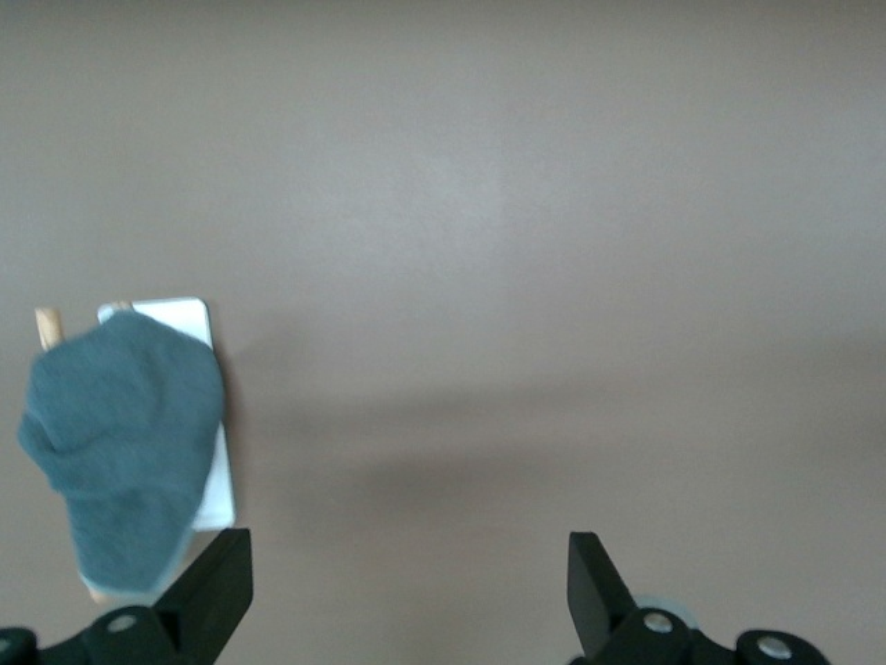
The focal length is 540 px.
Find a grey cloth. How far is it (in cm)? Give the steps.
Pixel: (125, 402)
Opposite edges: (84, 579), (144, 316)
Apparent size = √((144 - 84)² + (579 - 316)²) = 270 px
Actual size ≈ 22.5 cm
Depth = focal length × actual size / apparent size = 540 × 22.5 / 270 = 45.0 cm
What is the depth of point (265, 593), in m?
0.57
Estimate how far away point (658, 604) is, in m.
0.58
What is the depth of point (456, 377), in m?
0.55
